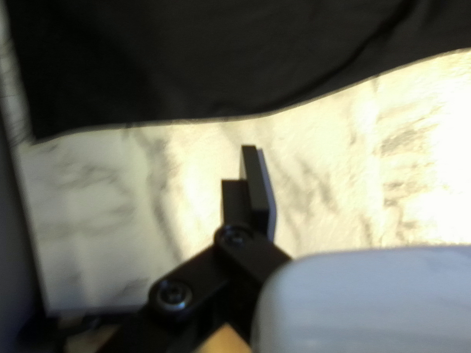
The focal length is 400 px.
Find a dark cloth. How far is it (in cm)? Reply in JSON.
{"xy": [159, 38], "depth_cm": 47.3}
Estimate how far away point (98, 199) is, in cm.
52.9
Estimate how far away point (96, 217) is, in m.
0.534
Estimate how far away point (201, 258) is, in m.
0.104
